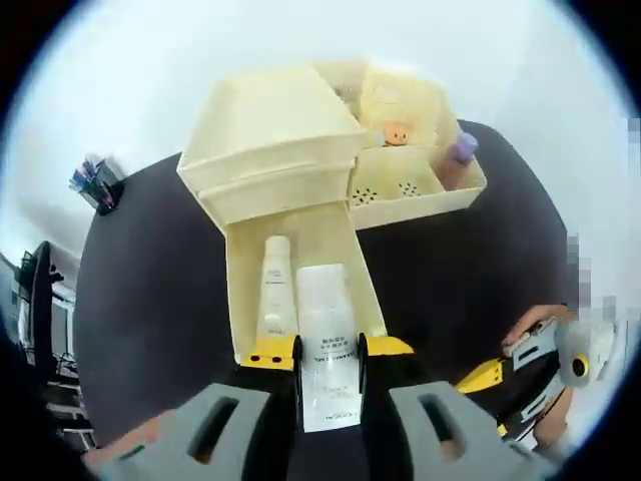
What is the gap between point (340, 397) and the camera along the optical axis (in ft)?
0.288

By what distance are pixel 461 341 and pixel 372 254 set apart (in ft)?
0.368

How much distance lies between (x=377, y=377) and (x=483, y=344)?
0.456 feet

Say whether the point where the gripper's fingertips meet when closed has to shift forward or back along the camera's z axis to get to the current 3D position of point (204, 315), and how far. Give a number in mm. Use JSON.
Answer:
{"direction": "forward", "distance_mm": 27}

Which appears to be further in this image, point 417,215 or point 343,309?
point 417,215

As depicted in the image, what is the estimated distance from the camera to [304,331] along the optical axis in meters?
0.110

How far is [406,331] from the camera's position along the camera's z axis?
0.475 feet

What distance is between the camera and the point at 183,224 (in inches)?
7.76

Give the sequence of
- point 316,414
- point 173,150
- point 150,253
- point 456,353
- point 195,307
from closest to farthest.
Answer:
point 316,414 → point 456,353 → point 195,307 → point 150,253 → point 173,150

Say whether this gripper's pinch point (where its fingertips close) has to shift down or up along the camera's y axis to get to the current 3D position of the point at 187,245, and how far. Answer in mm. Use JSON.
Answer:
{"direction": "up", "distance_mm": 46}

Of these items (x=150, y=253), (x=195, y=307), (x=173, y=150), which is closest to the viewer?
(x=195, y=307)

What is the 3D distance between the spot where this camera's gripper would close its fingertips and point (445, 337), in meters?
0.105

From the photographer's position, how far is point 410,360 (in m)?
0.077

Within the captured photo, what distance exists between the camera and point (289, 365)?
7.9cm

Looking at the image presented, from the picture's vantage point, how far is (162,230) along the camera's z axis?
195 millimetres

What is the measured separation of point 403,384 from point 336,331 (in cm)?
5.0

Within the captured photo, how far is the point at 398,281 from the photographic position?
0.166 metres

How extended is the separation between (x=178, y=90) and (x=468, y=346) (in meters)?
0.440

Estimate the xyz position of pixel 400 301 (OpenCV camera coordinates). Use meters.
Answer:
(0.061, 0.048, 0.158)

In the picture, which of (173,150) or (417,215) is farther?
(173,150)

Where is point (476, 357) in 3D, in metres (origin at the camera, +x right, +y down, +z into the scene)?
(0.130, 0.099, 0.125)

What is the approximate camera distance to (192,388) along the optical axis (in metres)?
0.119

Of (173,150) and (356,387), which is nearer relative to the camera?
(356,387)

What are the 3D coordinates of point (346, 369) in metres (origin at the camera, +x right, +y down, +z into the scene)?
(0.011, 0.066, 0.095)

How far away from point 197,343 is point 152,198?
21.6 cm

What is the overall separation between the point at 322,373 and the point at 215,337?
10.0 cm

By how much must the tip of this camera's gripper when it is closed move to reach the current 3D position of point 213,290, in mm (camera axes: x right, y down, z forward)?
(-93, -8, 38)
